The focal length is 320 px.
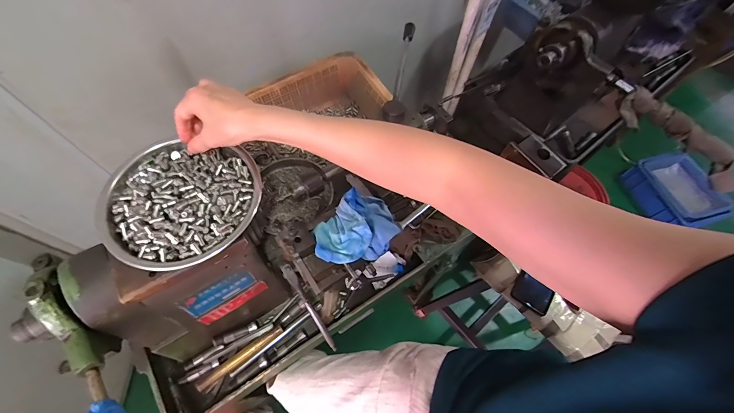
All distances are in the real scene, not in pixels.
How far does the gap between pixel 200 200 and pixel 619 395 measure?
1.282ft

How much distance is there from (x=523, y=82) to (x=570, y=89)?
21.1 centimetres

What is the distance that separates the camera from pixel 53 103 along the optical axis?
1.963 feet

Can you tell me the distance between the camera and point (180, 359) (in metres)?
0.578

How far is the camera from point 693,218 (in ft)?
4.307

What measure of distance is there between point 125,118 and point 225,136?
19.76 inches

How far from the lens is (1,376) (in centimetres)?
78.8

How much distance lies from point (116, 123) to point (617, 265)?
0.854 metres

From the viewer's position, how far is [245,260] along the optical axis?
1.535 feet

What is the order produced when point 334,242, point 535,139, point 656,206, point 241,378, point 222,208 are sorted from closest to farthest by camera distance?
point 222,208
point 334,242
point 241,378
point 535,139
point 656,206

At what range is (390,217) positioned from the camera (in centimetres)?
50.1

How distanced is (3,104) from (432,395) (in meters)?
0.868

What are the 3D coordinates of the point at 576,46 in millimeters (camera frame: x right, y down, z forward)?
(431, -329, 665)

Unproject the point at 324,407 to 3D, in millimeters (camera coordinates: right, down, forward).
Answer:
(-72, 342, 552)

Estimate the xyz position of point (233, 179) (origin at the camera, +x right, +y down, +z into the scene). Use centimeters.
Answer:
(-15.9, -3.2, 38.5)

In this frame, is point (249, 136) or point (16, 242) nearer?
point (249, 136)

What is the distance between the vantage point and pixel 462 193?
0.922 feet

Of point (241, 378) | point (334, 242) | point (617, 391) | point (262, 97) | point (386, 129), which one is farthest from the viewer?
point (262, 97)

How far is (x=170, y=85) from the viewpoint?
693mm

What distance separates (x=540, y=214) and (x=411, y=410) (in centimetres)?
38.2

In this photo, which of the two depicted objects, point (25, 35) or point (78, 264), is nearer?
point (78, 264)

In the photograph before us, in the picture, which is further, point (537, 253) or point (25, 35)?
point (25, 35)

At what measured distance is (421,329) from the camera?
1.239 m
